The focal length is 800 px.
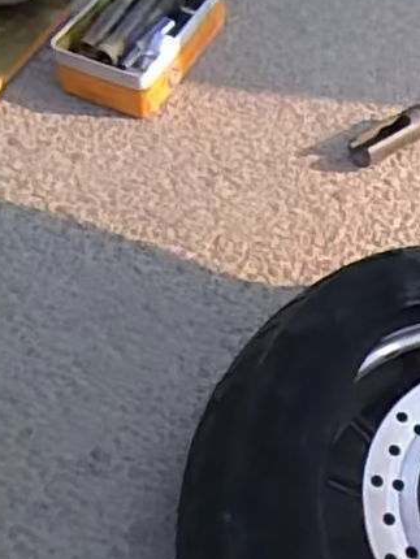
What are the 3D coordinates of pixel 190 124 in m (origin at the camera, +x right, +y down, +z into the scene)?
(-0.018, -0.142, 0.728)

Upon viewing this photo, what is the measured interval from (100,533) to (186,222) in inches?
10.24

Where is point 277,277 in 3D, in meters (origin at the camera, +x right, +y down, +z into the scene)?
(0.054, -0.002, 0.631)

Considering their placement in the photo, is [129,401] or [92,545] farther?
[129,401]

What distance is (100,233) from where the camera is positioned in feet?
2.15

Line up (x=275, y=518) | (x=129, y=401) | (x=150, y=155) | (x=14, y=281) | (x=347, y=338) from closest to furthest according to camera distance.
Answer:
(x=275, y=518) < (x=347, y=338) < (x=129, y=401) < (x=14, y=281) < (x=150, y=155)

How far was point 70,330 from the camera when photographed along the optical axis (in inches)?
23.71

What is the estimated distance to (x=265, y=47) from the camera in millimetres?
791

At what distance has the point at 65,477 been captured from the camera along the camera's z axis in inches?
21.15

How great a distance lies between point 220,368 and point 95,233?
16.0 cm

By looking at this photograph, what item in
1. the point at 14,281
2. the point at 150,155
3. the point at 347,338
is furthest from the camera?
the point at 150,155

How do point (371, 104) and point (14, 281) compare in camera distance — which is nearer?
point (14, 281)

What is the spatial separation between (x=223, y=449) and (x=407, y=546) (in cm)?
11.1

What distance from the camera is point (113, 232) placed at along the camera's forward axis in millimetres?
655

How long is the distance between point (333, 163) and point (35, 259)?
10.55 inches

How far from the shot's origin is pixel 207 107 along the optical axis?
0.74 m

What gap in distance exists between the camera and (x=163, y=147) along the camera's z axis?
711 mm

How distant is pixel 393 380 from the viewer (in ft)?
1.71

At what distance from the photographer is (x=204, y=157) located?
70.3 cm

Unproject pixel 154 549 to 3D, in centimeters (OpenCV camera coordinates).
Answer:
(-3.5, 17.0, 51.1)

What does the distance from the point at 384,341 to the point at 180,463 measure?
16.0 cm

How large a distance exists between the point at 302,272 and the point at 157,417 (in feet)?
0.54
